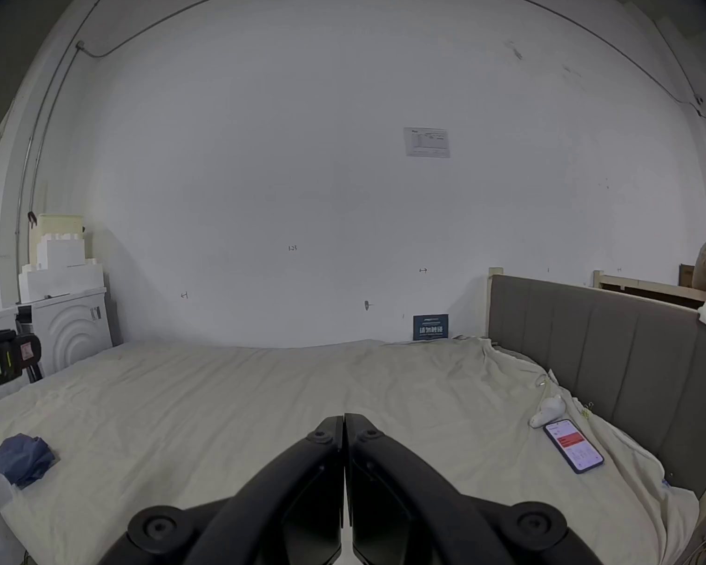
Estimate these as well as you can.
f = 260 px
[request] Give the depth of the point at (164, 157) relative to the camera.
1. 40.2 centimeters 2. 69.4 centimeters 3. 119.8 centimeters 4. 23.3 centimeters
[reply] 3
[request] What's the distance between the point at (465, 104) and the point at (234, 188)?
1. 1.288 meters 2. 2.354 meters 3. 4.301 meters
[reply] 1
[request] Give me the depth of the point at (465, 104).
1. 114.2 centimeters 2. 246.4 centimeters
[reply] 1
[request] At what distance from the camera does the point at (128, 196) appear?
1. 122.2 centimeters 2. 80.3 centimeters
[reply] 1
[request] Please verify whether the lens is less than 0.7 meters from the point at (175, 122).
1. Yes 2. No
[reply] 2
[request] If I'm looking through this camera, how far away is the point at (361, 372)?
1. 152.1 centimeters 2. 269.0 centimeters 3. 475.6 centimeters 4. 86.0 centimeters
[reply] 4
